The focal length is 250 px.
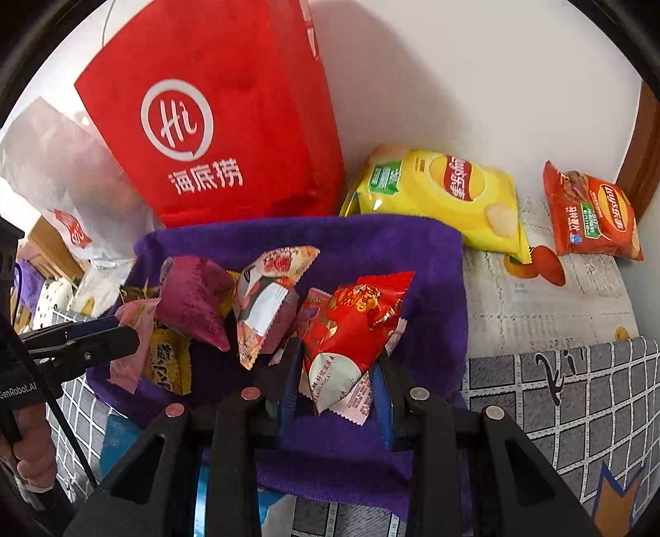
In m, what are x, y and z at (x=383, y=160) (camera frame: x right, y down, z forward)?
(0.049, -0.123, 0.235)

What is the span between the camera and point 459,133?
236mm

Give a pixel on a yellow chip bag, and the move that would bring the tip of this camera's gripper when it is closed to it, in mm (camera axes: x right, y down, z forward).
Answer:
(445, 195), offset (101, -116, 81)

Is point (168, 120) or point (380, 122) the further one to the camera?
point (380, 122)

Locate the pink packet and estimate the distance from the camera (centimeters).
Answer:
(133,368), 11.8 centimeters

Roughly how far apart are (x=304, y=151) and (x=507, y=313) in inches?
8.24

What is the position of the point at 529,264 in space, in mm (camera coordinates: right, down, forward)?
(197, -17, 203)

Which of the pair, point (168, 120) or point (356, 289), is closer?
point (356, 289)

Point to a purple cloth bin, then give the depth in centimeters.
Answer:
[428,255], 18.4 centimeters

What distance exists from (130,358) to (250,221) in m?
0.165

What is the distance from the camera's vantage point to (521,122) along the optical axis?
0.646ft

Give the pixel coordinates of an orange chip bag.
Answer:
[590, 215]

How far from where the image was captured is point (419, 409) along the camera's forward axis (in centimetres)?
7.1

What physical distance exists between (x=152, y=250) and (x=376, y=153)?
0.288m

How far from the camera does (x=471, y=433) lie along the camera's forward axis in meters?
0.062

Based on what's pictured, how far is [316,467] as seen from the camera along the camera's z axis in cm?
13.1

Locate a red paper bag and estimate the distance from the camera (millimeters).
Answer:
[214,124], 155 millimeters

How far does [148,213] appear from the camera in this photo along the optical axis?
0.889 feet

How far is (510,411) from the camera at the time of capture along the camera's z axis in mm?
131

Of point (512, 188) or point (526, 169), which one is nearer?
point (512, 188)

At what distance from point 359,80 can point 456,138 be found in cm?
13.0

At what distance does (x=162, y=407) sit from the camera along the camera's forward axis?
0.546 ft
